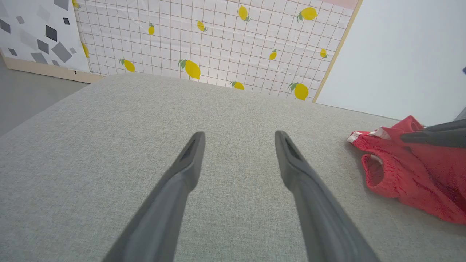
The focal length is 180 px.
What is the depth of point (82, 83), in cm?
100.1
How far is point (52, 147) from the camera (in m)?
0.211
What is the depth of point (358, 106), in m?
1.143
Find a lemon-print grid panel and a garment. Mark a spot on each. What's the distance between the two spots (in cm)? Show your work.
Lemon-print grid panel: at (218, 40), depth ~ 82.9 cm
Garment: at (400, 171), depth ~ 21.2 cm
Difference across the image ~ 52.8 cm
Depth difference = 82.9 - 21.2 = 61.7 cm
Straight-line distance = sqrt(difference across the image**2 + depth difference**2) = sqrt(52.8**2 + 61.7**2) = 81.2 cm
